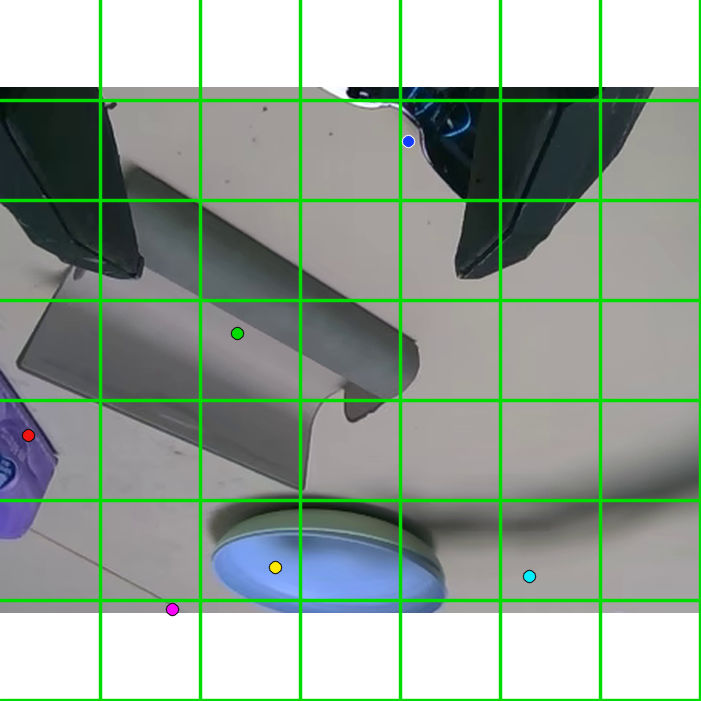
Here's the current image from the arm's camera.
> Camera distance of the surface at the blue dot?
~8.2 inches.
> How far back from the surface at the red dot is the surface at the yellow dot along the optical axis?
~6.2 inches.
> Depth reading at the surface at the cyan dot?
~20.8 inches.
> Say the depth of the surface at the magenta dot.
~28.7 inches.
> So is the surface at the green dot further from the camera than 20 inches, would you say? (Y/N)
N.
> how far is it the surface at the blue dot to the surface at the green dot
~5.5 inches.
